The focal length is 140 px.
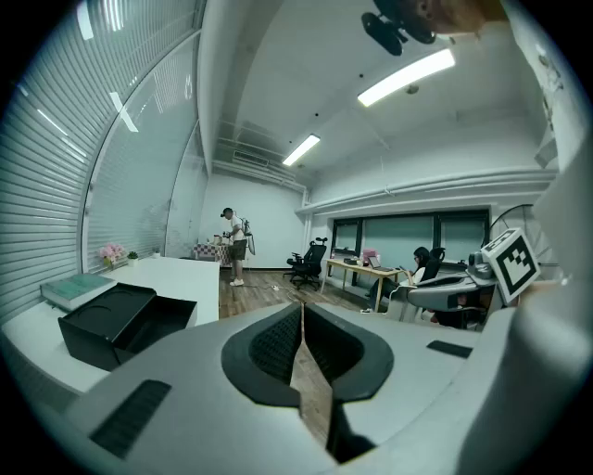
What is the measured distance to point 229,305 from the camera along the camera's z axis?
1826 millimetres

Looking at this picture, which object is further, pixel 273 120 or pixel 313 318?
pixel 273 120

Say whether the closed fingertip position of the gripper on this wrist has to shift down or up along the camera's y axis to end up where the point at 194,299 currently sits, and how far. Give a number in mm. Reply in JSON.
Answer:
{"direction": "down", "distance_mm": 188}

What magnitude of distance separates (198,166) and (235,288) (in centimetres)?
243.3

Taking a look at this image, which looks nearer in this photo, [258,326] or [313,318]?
[258,326]

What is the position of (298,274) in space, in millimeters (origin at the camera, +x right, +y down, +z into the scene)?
(-4, 923, 3285)

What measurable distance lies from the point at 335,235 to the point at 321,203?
1.022m

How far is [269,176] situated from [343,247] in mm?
3044

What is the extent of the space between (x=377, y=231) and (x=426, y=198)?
49.84 inches

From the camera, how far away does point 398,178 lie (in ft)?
7.325

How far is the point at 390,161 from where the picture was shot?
93.85 inches

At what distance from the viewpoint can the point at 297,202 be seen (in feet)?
16.094

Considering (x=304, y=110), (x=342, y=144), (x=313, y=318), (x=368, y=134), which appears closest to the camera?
(x=313, y=318)

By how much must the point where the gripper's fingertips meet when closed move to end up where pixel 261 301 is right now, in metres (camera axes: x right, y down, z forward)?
(-0.624, 1.027, 2.036)

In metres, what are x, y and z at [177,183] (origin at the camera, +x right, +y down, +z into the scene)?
(-1.431, -0.621, 1.279)

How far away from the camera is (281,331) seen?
76 millimetres

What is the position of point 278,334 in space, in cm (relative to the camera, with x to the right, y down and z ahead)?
(-1.2, 5.9, 7.3)

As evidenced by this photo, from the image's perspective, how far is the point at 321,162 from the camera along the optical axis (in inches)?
151.07

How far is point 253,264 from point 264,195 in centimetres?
220.9

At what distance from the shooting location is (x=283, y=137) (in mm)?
3018

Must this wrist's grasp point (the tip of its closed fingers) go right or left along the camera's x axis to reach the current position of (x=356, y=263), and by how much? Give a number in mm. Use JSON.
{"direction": "right", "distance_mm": 973}

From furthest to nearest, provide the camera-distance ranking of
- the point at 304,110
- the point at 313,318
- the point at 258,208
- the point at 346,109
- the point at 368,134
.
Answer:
the point at 258,208 > the point at 368,134 > the point at 304,110 > the point at 346,109 > the point at 313,318

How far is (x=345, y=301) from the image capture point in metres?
2.358

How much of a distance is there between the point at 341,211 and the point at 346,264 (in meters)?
1.621

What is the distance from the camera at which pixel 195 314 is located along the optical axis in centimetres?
31.1

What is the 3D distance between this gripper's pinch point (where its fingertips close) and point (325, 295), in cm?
282.1

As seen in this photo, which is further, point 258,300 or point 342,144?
point 342,144
